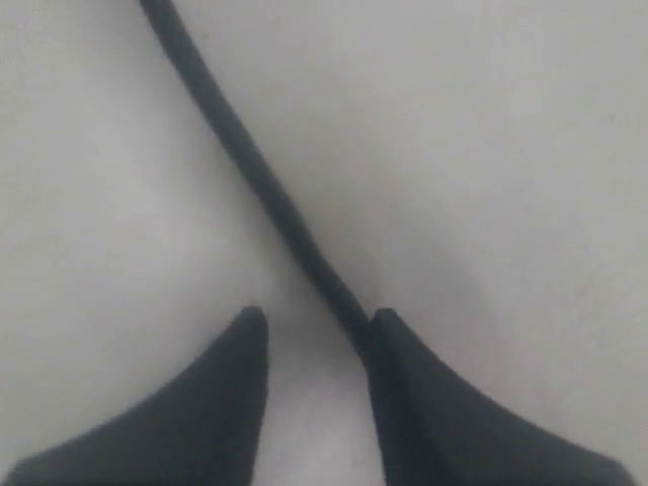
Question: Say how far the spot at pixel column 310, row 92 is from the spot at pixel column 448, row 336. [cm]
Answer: 7.7 centimetres

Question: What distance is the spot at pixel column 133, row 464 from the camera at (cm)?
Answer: 5.5 centimetres

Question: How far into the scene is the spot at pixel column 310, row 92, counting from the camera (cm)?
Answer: 13.2 centimetres

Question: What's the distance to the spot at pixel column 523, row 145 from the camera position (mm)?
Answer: 138 millimetres

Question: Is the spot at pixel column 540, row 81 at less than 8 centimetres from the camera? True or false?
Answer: false

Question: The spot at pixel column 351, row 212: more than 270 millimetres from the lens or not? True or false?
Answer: false

